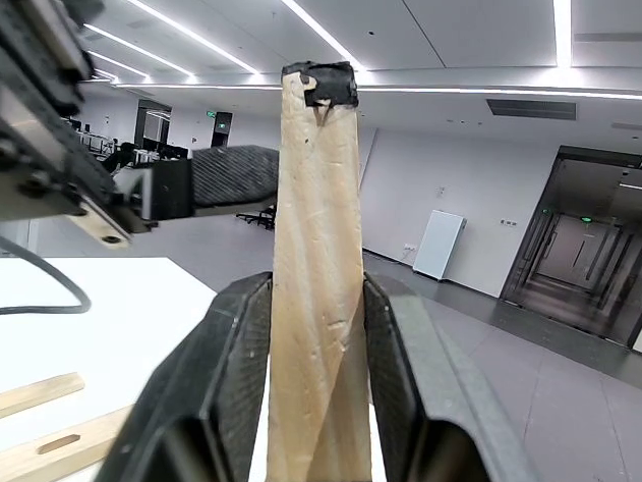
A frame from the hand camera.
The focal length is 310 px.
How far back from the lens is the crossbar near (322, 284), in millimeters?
91 millimeters
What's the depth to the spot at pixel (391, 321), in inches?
2.6 inches
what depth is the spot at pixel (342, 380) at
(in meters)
0.084 meters
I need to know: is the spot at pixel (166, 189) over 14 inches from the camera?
nope
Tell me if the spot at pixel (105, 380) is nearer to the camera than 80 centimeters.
yep
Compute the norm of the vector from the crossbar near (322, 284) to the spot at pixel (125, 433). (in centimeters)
5.6 centimeters
